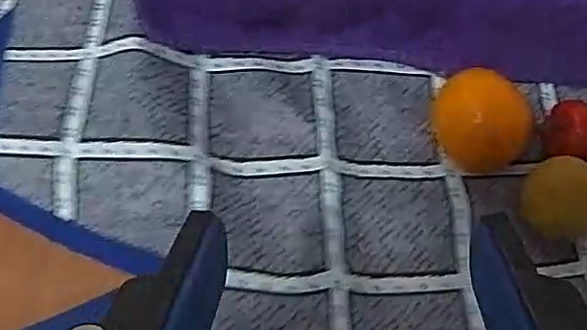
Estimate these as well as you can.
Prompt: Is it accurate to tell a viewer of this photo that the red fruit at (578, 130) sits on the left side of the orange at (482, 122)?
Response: No

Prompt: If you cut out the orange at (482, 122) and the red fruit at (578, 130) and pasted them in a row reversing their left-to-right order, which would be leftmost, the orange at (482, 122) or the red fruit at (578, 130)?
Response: The red fruit

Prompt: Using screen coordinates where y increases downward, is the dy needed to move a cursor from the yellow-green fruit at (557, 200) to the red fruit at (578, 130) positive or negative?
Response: Negative

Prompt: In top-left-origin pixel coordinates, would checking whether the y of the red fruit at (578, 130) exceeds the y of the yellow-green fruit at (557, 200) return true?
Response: No

